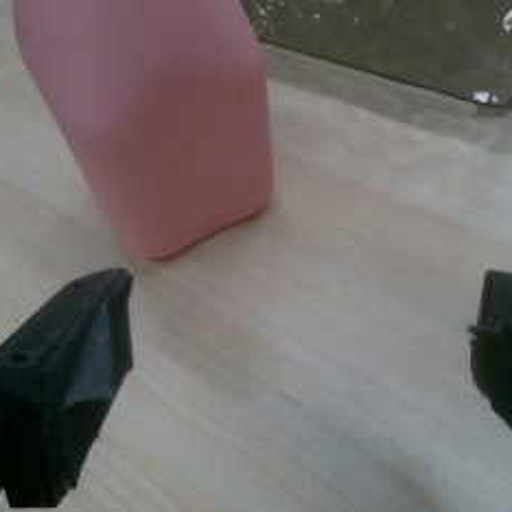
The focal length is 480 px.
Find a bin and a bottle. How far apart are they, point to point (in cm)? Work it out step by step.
Bin: pixel (451, 42), depth ≈ 20.7 cm
Bottle: pixel (156, 121), depth ≈ 13.9 cm
Difference in the image plane ≈ 12.8 cm
Depth difference = 20.7 - 13.9 = 6.8 cm
Total distance = √(difference in the image plane² + depth difference²) = √(12.8² + 6.8²) = 14.5 cm
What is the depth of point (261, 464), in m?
0.137
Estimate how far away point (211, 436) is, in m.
0.144
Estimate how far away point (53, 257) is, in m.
0.195
